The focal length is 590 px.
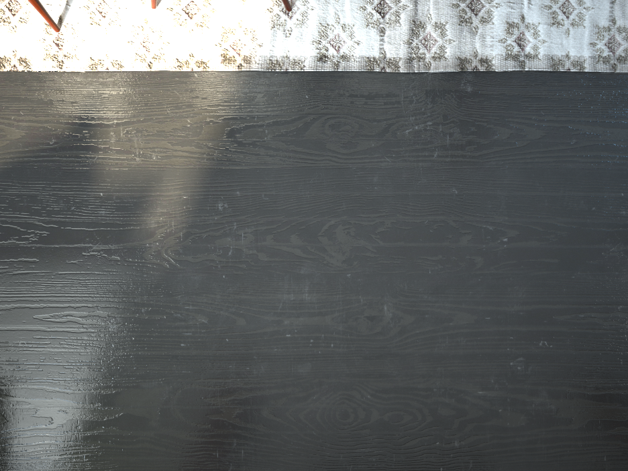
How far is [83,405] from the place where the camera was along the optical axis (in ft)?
5.64

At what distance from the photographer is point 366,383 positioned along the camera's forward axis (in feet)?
5.59

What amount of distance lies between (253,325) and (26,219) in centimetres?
72

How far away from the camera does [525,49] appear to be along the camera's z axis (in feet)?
5.59

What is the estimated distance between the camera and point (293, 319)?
5.61 ft

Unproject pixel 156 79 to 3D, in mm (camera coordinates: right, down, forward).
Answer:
(-453, -449, 1728)

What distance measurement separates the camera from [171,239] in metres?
1.72

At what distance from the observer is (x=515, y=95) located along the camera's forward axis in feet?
5.61

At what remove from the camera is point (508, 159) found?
1707 millimetres

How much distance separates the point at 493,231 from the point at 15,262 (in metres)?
1.38

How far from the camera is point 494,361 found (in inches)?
66.9

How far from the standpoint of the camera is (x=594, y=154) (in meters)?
1.70

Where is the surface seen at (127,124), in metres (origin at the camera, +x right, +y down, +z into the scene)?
(-0.54, -0.32, 1.73)

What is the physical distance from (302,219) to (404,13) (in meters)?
0.66

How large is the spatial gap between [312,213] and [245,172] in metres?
0.23

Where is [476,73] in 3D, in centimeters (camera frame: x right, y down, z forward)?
(47, -47, 171)

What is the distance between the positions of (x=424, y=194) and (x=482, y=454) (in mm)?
768

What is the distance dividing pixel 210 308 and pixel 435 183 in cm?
74
